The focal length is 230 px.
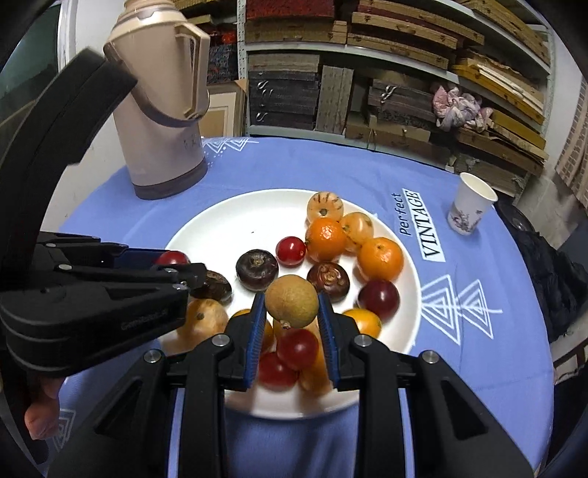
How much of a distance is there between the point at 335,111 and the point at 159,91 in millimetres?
1073

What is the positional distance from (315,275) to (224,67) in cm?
139.6

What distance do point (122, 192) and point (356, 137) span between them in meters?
1.142

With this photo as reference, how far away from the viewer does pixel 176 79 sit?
243mm

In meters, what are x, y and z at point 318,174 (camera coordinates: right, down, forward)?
(0.049, -0.121, 0.389)

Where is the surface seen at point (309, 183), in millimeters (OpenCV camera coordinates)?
(31, -98, 369)

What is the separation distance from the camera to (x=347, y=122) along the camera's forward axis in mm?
1113

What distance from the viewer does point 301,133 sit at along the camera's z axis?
119.1 centimetres

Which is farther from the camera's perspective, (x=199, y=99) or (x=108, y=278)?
(x=199, y=99)

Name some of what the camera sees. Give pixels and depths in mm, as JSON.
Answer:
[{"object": "tan fruit", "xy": [291, 302], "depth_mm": 100}]

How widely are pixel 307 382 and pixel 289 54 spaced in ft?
4.340

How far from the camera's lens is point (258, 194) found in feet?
0.942

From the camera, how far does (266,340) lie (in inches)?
6.14

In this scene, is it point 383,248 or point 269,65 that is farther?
point 269,65

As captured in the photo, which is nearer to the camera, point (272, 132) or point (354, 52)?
point (354, 52)

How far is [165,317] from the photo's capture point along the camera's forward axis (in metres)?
0.075

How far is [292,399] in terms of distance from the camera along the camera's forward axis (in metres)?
0.136

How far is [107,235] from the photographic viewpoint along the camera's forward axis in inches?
10.91
